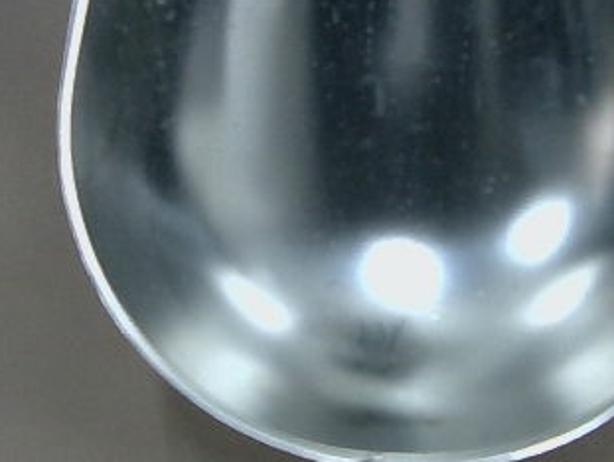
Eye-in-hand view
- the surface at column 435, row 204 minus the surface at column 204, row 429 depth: -40 mm
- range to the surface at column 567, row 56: 165 mm
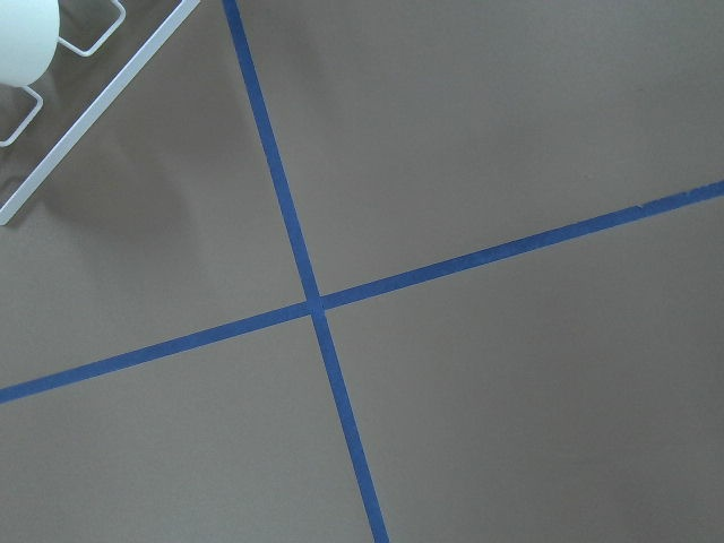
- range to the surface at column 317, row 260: 370 mm
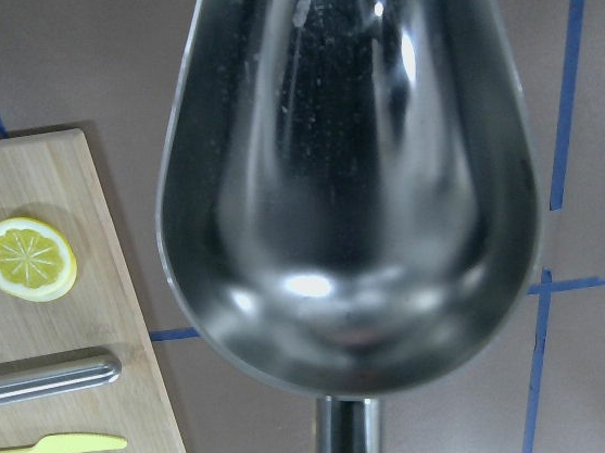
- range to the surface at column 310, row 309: 143 mm
